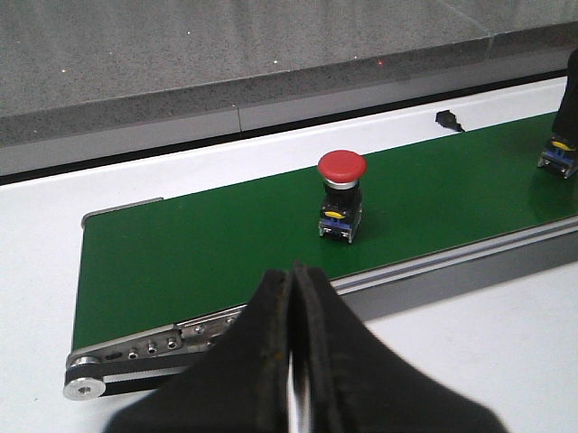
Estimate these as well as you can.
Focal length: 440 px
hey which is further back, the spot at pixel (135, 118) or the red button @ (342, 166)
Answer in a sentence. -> Between the red button @ (342, 166) and the spot at pixel (135, 118), the one that lies farther from the camera is the spot at pixel (135, 118).
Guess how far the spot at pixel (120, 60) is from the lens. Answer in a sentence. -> In camera coordinates, the spot at pixel (120, 60) has a depth of 63.5 cm.
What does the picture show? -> A long green board with a metal front edge lies on a white surface, with a red-topped black part standing on it and a blurry dark shape in the foreground.
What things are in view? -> Green board, red-topped black part, metal rail, small black piece, dark gripper parts
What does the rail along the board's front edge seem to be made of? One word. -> Metal
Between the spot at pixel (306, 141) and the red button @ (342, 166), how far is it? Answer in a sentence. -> Measured in 3D, the distance from the red button @ (342, 166) to the spot at pixel (306, 141) is 29.9 cm.
